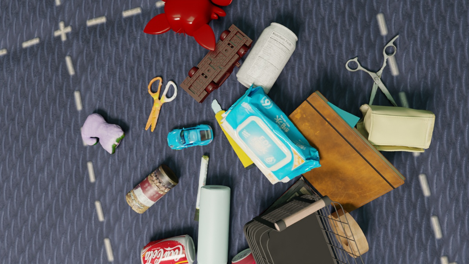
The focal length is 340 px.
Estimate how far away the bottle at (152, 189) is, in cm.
73.5
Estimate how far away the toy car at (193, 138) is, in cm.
74.2
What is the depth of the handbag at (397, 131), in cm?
66.6
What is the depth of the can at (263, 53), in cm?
70.6
